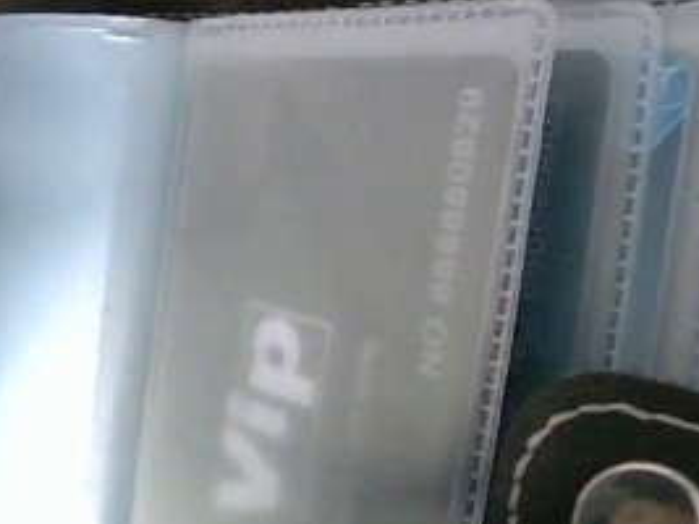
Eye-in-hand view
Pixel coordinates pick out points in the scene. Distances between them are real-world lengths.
Between the spot at pixel (689, 3) and the spot at pixel (132, 205), the distance is 70 millimetres.
From the viewpoint of this photo, the spot at pixel (132, 205) is 132 millimetres away.
The spot at pixel (176, 69) is more remote from the camera than the spot at pixel (676, 307) by 34 millimetres.
The range from the camera to the spot at pixel (195, 483) is 122 millimetres.
The actual distance between the spot at pixel (273, 520) and the spot at pixel (642, 40) is close to 61 millimetres.
From where the picture was taken, the spot at pixel (689, 3) is about 98 millimetres away.
